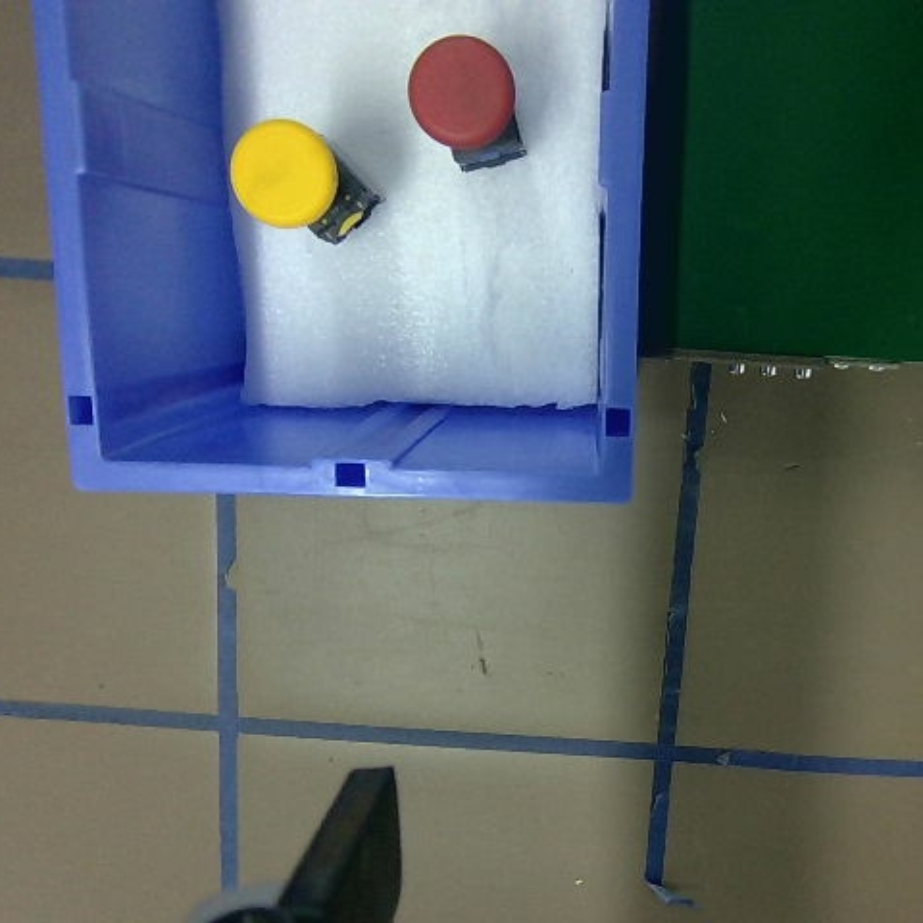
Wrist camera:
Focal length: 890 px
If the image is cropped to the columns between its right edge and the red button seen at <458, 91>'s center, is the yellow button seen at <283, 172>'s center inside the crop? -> no
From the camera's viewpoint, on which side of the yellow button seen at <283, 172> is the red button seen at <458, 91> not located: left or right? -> left
